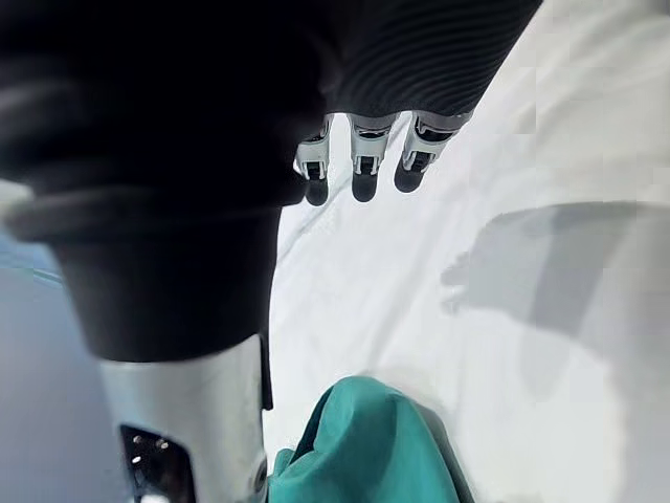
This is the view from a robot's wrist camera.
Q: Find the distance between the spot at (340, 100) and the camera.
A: Approx. 0.088 m.
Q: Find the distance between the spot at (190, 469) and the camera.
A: Approx. 0.062 m.
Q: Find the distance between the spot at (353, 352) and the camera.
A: Approx. 0.270 m.
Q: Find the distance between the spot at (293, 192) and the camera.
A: Approx. 0.065 m.
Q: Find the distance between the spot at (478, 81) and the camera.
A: Approx. 0.084 m.
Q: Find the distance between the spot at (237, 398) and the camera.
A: Approx. 0.066 m.
